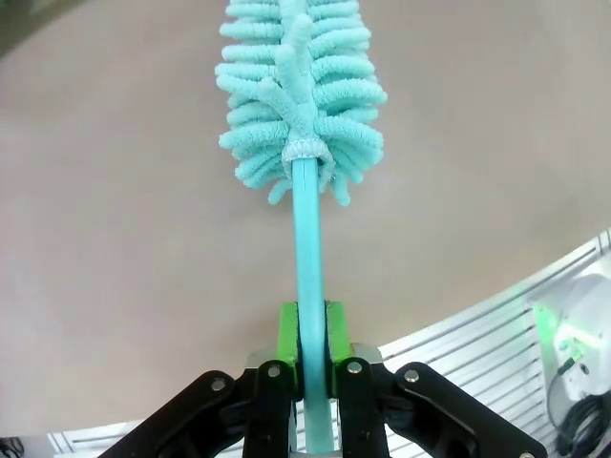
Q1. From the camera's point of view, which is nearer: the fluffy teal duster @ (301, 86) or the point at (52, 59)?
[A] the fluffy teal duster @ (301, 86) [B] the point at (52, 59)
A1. A

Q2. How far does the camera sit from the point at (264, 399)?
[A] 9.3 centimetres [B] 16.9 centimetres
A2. A

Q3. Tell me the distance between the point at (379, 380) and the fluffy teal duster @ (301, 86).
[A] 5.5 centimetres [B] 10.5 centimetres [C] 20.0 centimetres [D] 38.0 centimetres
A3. B

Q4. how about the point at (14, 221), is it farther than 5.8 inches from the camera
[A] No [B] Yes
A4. B

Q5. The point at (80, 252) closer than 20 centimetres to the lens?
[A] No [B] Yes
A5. A

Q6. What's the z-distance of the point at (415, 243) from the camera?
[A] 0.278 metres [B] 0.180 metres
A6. A

